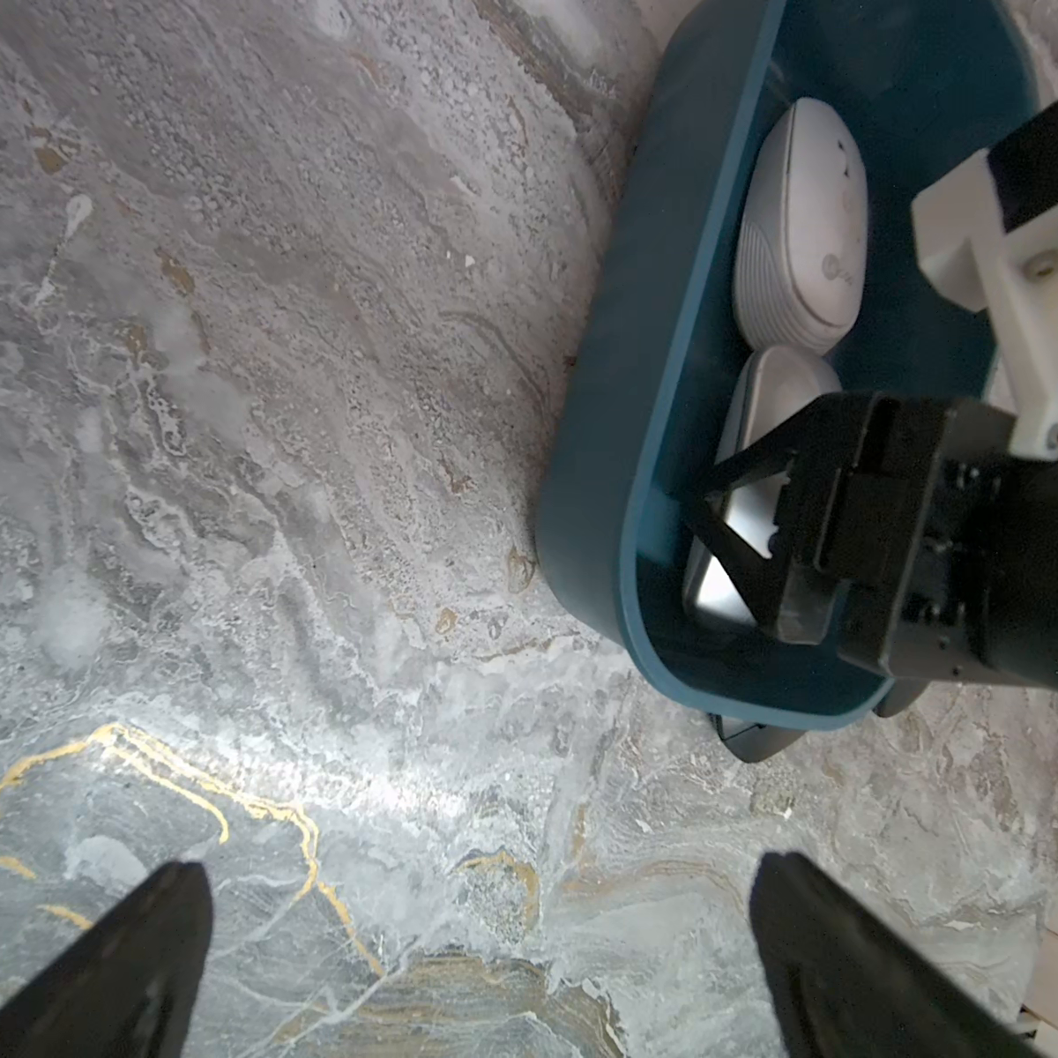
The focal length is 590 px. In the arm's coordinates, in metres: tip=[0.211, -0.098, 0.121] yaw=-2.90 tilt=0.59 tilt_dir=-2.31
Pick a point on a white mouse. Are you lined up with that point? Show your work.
White mouse: at (799, 280)
Where the gripper would land: (316, 663)
Gap right in the picture ≈ 0.169 m
Gap up in the picture ≈ 0.118 m
Picture right, in the arm's axes = (cos(yaw), sin(yaw)) = (cos(-2.90), sin(-2.90)) = (-0.971, -0.239)
Picture up, in the arm's axes = (-sin(yaw), cos(yaw)) = (0.239, -0.971)
Move = gap right × picture right + gap up × picture up = 0.169 × (-0.971, -0.239) + 0.118 × (0.239, -0.971) = (-0.136, -0.155) m
New position = tip + move = (0.211, -0.098) + (-0.136, -0.155) = (0.075, -0.253) m
Distance to move = √((-0.136)² + (-0.155)²) = 0.206 m
Lined up (within 0.02 m)? 0.206 ≥ 0.02, so no
